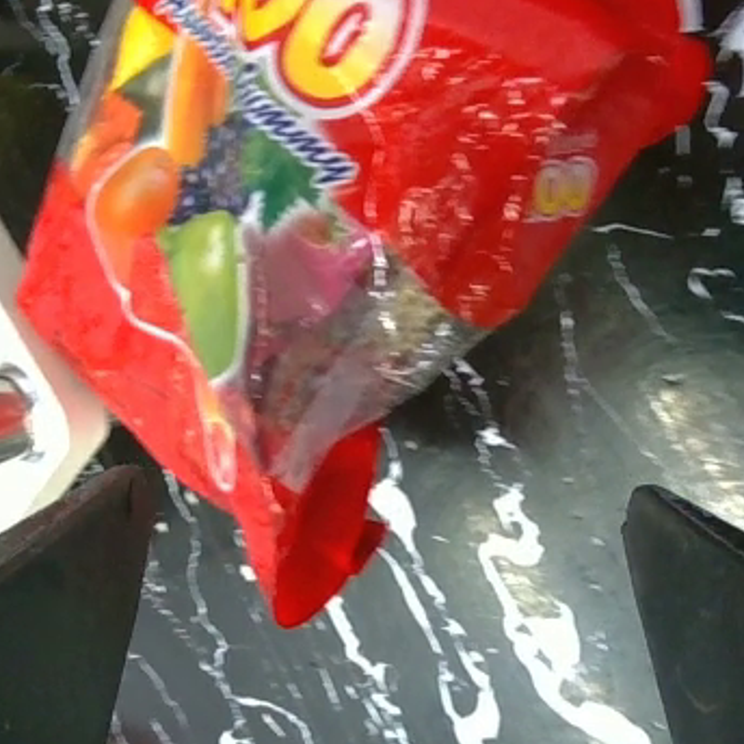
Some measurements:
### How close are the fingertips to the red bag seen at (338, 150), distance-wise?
0.063 meters

